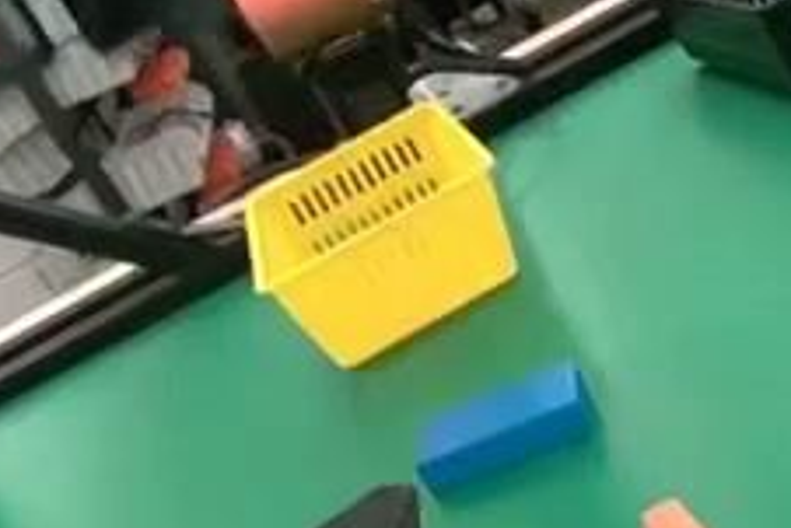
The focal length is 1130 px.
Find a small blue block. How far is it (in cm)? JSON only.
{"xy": [498, 421], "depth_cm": 38.8}
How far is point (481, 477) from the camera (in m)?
0.40
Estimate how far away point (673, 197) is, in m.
0.52
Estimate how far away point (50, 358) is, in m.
0.69
